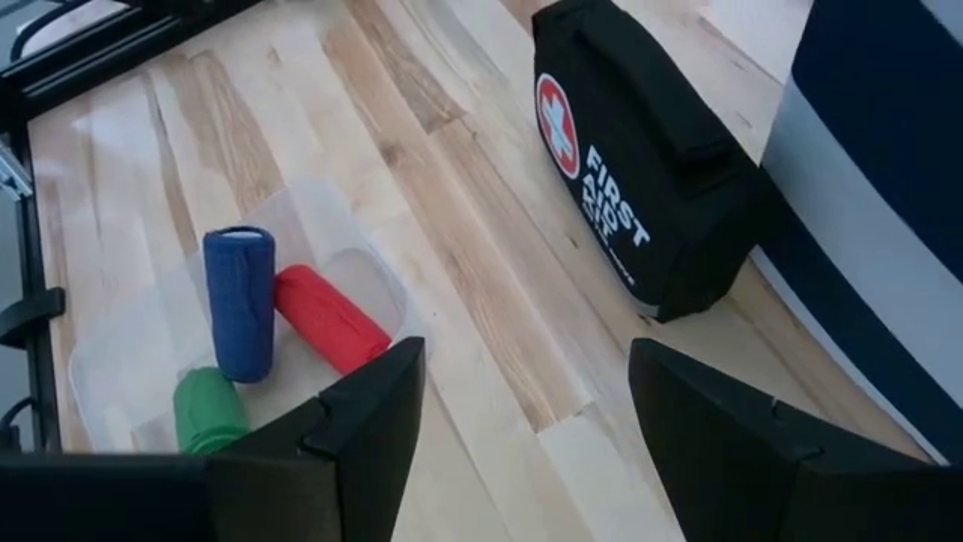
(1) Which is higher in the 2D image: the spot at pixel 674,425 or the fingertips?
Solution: The fingertips
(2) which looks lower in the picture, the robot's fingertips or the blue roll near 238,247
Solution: The robot's fingertips
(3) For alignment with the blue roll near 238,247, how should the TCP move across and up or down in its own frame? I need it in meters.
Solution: 0.161 meters left / 0.034 meters down
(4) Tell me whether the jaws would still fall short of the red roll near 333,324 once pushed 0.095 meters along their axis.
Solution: Yes
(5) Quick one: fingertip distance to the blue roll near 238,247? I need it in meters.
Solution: 0.251 meters
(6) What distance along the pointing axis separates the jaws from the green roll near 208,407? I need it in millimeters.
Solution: 143 millimeters
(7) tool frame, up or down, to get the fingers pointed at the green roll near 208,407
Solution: Down
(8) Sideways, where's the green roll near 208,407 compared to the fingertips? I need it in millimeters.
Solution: 173 millimeters left
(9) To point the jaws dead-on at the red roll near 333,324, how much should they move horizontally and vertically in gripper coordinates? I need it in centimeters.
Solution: 11.0 centimeters left / 8.9 centimeters down
